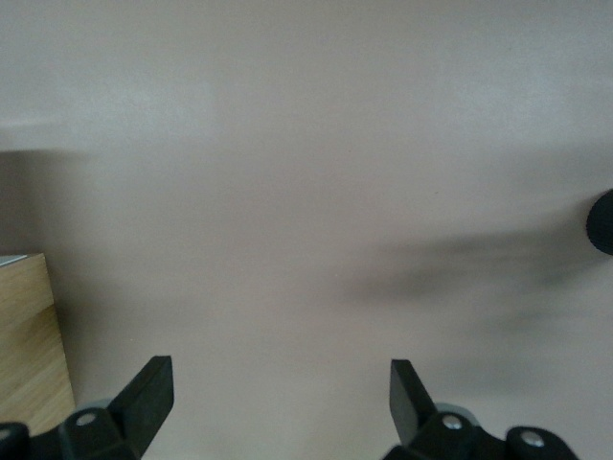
Distance of the oak cabinet at pixel (28,335) from the lens?
Answer: 48.0 centimeters.
Estimate the camera's range to the spot at pixel (460,42).
Answer: 45.7 centimeters.
How far are the spot at pixel (414,254) and the oak cabinet at pixel (28,335) from each other?
Answer: 52.3 centimeters.
What's the camera's distance to the spot at pixel (518,215)?
Answer: 50.0 centimeters.
How far away does the spot at pixel (252,201) sit from the point where this was shot?
Answer: 49.7 centimeters.
